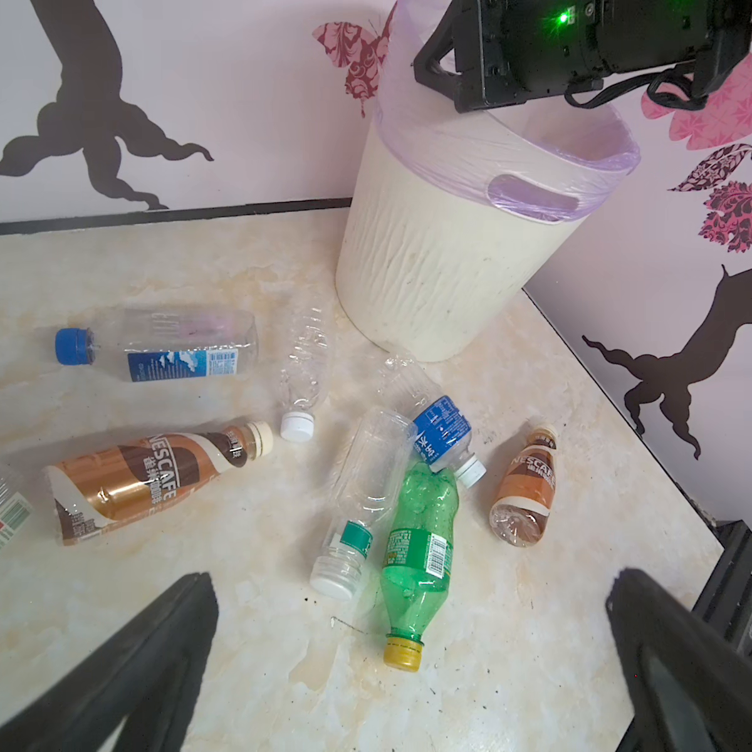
Which side of the long brown-labelled bottle at (151,483), left or right in the camera view, faces away from the blue-labelled bottle at (443,437)?
Options: left | right
left
Always grabbing the leftmost remaining item in view, which of the blue-labelled bottle at (443,437) or the long brown-labelled bottle at (151,483) gets picked second?
Options: the long brown-labelled bottle | the blue-labelled bottle
the blue-labelled bottle
If this photo were printed on thin paper, held up to a light and viewed from the back, on which side would the short brown-labelled bottle at (525,488) be: left or right?
Options: left | right
left
Suppose the image is mirrored top-to-bottom; is the blue-capped bottle at (165,352) then positioned higher in it than the green bottle at (419,540)?
Options: yes | no
no
If the blue-capped bottle at (165,352) and the short brown-labelled bottle at (525,488) traded places, would the blue-capped bottle at (165,352) end up to the left or right of the short brown-labelled bottle at (525,488)?
Options: right | left
right
